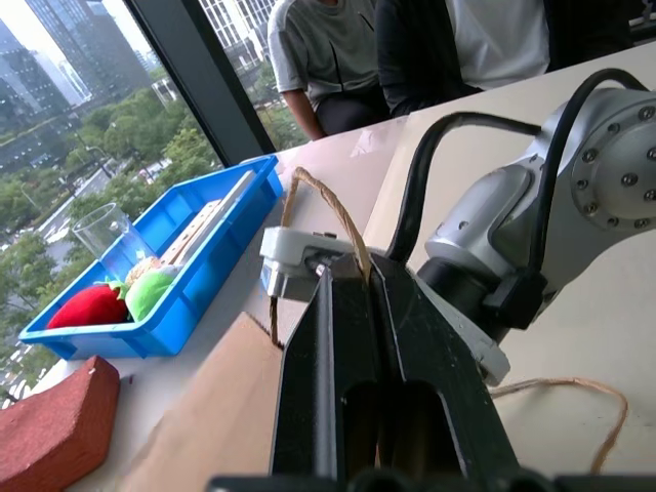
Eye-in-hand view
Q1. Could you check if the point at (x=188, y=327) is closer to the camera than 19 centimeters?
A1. No.

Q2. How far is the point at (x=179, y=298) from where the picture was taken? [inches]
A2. 17.7

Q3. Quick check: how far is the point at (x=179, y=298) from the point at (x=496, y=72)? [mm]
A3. 798

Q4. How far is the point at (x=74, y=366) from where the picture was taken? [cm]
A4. 51.3

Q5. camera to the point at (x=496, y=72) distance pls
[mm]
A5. 857

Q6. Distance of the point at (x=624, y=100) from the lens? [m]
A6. 0.165

